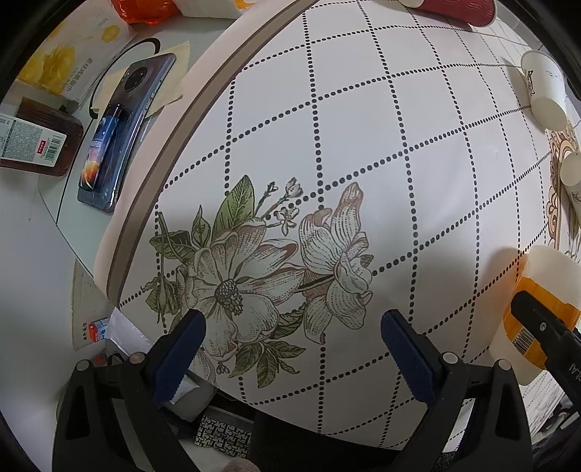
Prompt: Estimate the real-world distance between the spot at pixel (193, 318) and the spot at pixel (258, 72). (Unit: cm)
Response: about 17.4 cm

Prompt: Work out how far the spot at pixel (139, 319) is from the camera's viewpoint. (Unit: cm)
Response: about 15.2 cm

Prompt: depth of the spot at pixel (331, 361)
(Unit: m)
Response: about 0.138 m

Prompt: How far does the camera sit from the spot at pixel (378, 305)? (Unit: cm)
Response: about 13.3 cm

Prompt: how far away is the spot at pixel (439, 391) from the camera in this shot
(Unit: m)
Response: about 0.048 m

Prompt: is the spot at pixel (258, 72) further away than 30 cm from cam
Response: no

